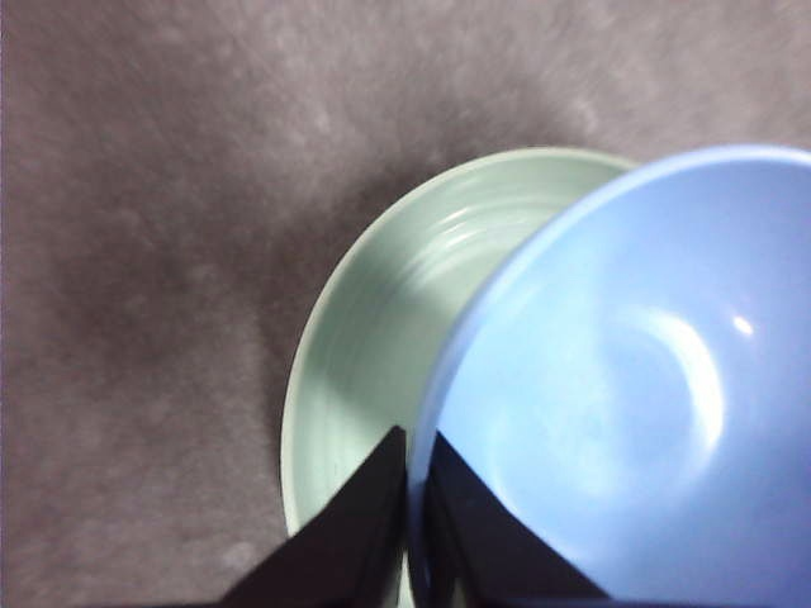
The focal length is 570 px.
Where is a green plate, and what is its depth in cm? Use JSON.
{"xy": [393, 298], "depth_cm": 19.2}
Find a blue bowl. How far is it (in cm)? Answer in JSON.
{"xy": [621, 385], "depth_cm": 16.2}
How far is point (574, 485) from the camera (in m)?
0.160
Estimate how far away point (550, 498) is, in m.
0.158
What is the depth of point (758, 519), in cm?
15.8
